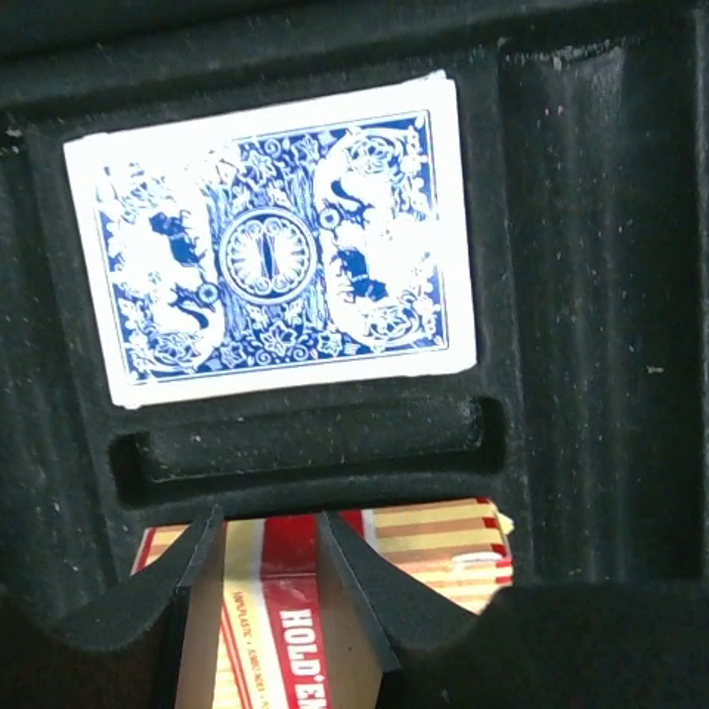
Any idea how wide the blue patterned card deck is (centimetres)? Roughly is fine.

9cm

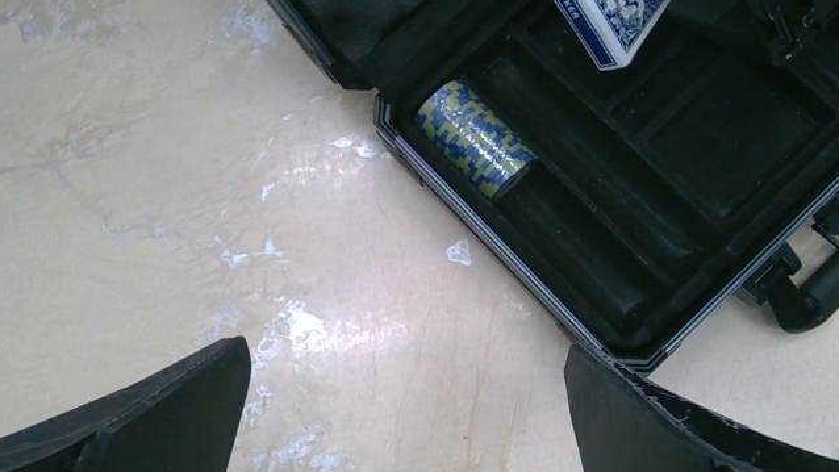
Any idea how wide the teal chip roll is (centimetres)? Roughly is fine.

4cm

